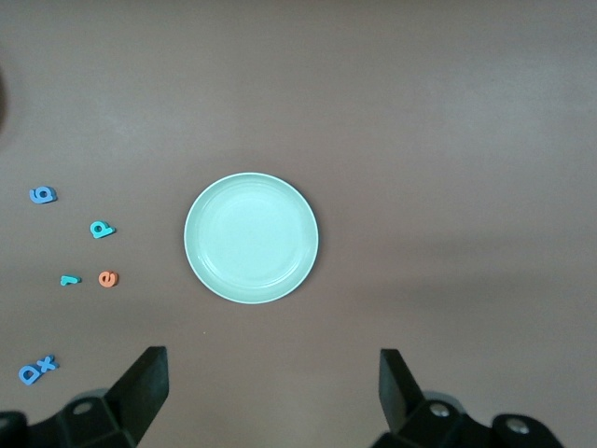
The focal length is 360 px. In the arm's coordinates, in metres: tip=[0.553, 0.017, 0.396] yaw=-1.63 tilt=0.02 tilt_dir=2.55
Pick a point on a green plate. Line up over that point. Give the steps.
Green plate: pixel (252, 238)
Spot straight below the gripper: (293, 231)
Gap right in the picture ≈ -0.064 m
Gap up in the picture ≈ -0.010 m
Picture right, in the arm's axes = (cos(yaw), sin(yaw)) = (cos(-1.63), sin(-1.63)) = (-0.059, -0.998)
Picture up, in the arm's axes = (-sin(yaw), cos(yaw)) = (0.998, -0.059)
Move = gap right · picture right + gap up · picture up = -0.064 · (-0.059, -0.998) + (-0.010) · (0.998, -0.059) = (-0.006, 0.064) m
Target = tip + move = (0.553, 0.017) + (-0.006, 0.064) = (0.547, 0.081) m
Distance to move = √((-0.006)² + 0.064²) = 0.064 m
Already lined up (within 0.02 m)? 0.064 ≥ 0.02, so no
